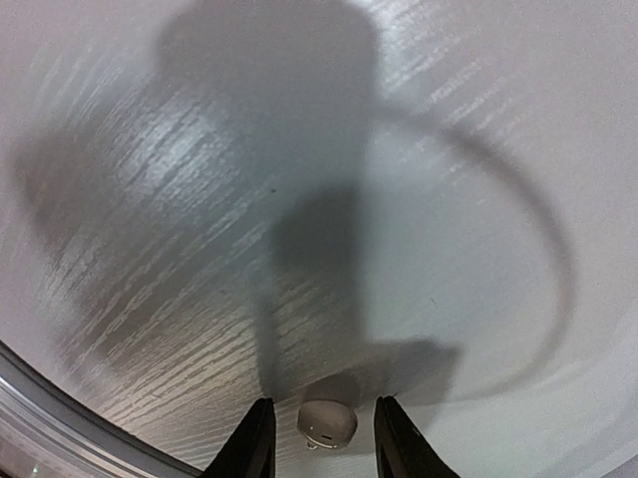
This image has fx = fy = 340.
I want to know how far the surface at (496, 273) is from the camera.
=> The depth at the surface at (496, 273) is 7.3 centimetres.
is the surface at (354, 332) closer than 10 centimetres to the camera
=> Yes
In the actual world, the surface at (247, 400) is how far from the surface at (354, 332)?
=> The actual distance between the surface at (247, 400) and the surface at (354, 332) is close to 4.5 centimetres.
How far apart are the surface at (496, 273) and the surface at (99, 335) in real space, point to point?
=> Going straight from the surface at (496, 273) to the surface at (99, 335) covers 10.9 centimetres.
Do you think the surface at (99, 335) or the surface at (499, 19) is closer to the camera?
=> Of the surface at (99, 335) and the surface at (499, 19), the shallower in depth is the surface at (499, 19).
Find the distance between the surface at (182, 339) and the camera.
=> Along the camera's viewing axis, the surface at (182, 339) is 8.2 centimetres out.
